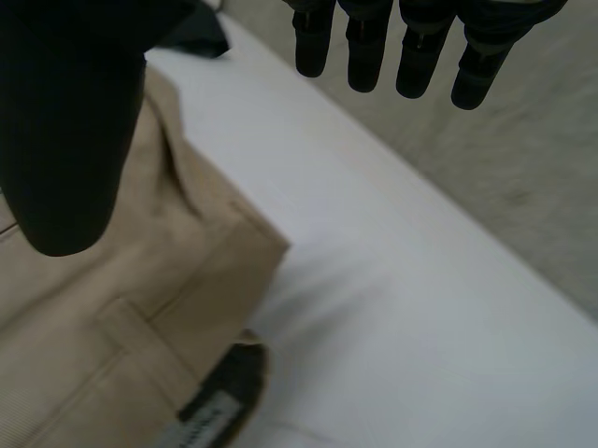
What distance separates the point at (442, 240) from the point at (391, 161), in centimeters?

19.5 cm.

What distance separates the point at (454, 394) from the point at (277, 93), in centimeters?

51.4 cm.

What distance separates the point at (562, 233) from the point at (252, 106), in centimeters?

49.6 cm.

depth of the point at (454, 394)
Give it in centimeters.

30.1 cm.

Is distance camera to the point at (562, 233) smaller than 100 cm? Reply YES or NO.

YES.

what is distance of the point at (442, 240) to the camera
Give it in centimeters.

50.1 cm.

